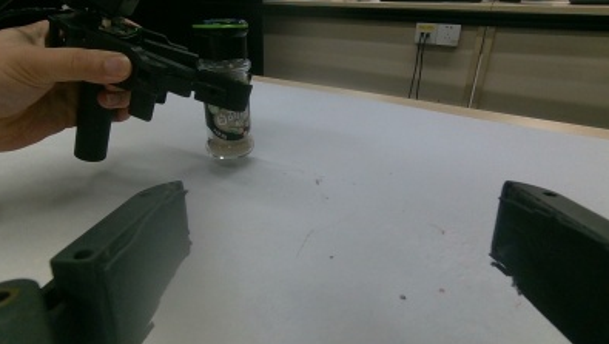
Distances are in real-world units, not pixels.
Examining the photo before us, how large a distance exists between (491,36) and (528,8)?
139 millimetres

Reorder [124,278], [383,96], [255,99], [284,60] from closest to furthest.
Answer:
[124,278] → [255,99] → [383,96] → [284,60]

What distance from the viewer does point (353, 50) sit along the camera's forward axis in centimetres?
152.7

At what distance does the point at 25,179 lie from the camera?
0.284 m

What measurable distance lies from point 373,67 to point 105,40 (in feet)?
4.696

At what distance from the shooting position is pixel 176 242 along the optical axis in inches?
3.26

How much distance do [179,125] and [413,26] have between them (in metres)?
1.269

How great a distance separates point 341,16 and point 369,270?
1504mm

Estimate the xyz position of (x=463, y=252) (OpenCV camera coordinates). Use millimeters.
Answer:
(96, 49, 201)

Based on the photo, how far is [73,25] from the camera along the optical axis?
8.40 inches

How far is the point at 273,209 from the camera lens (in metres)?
0.243

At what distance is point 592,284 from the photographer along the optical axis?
65 millimetres

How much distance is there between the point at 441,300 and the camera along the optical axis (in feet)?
0.561

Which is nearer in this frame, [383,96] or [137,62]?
[137,62]

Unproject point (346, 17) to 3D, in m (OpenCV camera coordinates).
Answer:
(0.185, -0.684, 1.480)

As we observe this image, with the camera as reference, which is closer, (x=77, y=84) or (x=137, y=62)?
(x=137, y=62)

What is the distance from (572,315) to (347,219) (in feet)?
0.538

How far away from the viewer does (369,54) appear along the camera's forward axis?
4.925 ft

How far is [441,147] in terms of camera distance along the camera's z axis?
331 millimetres

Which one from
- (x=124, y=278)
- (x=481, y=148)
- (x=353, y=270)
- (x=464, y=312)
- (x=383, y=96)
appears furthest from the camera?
(x=383, y=96)

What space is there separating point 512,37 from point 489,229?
1324mm

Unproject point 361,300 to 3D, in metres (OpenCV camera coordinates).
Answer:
(0.029, 0.066, 0.172)
